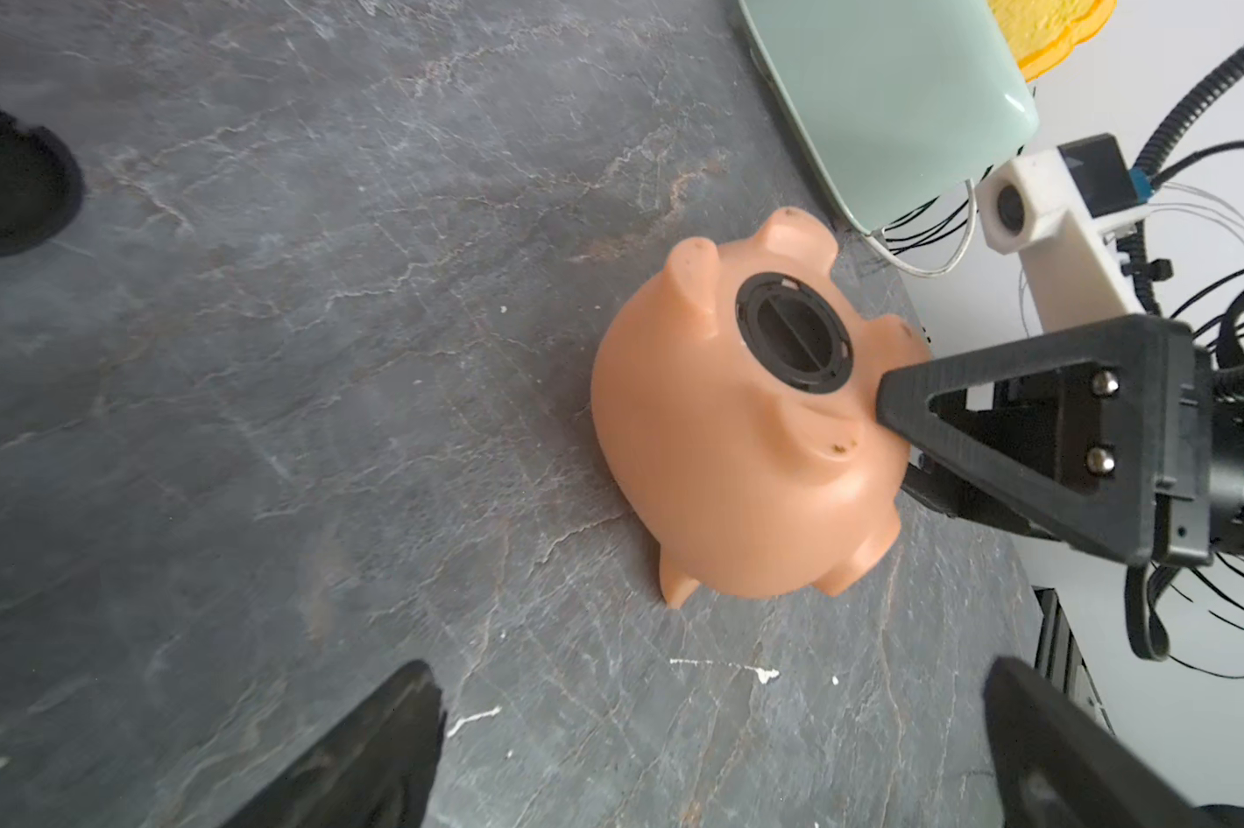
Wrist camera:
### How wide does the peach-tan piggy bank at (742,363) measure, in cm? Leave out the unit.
11.4

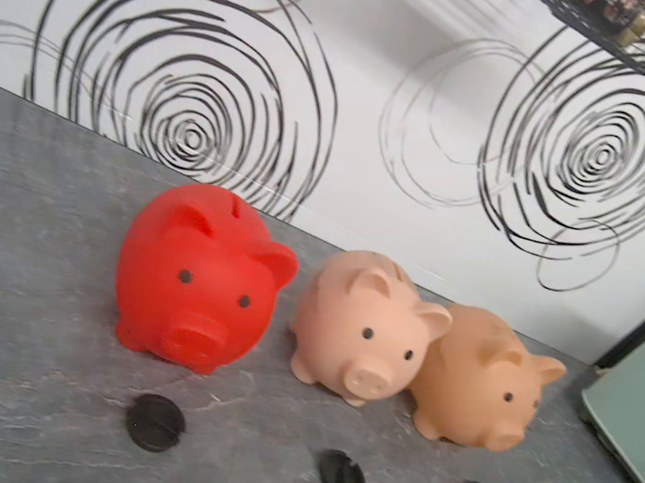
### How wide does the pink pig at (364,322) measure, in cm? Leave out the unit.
9.8

